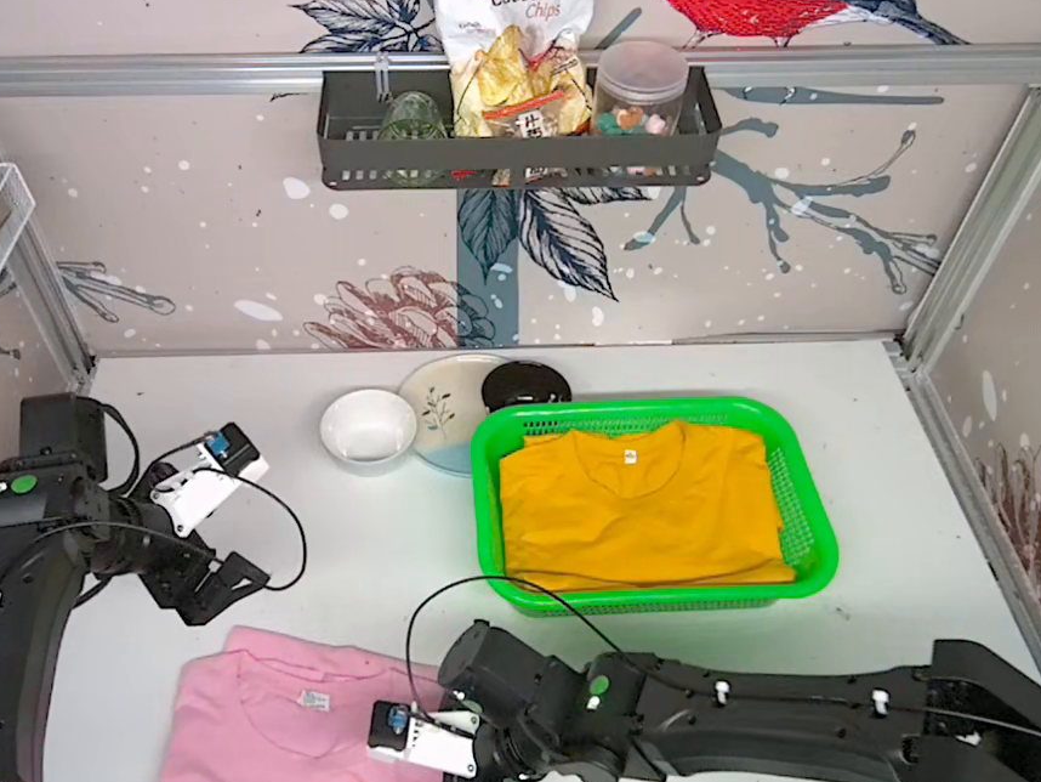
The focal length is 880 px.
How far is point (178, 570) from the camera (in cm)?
70.6
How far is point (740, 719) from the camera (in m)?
0.54
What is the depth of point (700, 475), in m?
1.03
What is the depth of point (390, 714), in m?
0.69
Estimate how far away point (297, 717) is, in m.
0.89
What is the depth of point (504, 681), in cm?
63.5
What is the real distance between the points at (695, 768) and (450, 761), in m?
0.22
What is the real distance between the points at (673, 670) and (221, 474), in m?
0.37
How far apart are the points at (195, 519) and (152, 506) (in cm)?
3.7
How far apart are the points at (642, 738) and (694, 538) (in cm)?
44.8
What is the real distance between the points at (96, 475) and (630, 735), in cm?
42.7
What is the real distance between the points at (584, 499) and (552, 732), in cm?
41.8
